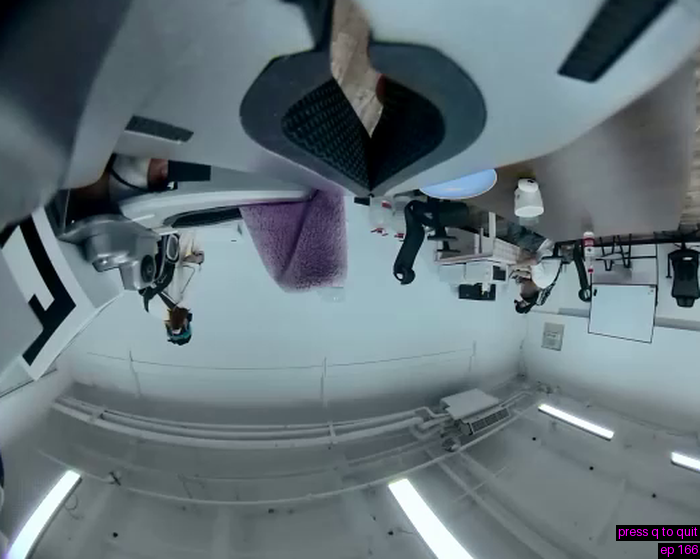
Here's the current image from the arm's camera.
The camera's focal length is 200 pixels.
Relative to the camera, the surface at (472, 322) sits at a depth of 323 centimetres.
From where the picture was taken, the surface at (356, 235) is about 255 centimetres away.
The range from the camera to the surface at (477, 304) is 324 centimetres.
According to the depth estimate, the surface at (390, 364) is 284 centimetres from the camera.
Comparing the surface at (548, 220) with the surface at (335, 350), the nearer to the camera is the surface at (548, 220).
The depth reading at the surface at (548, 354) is 306 centimetres.
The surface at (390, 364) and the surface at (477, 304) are 196 centimetres apart.
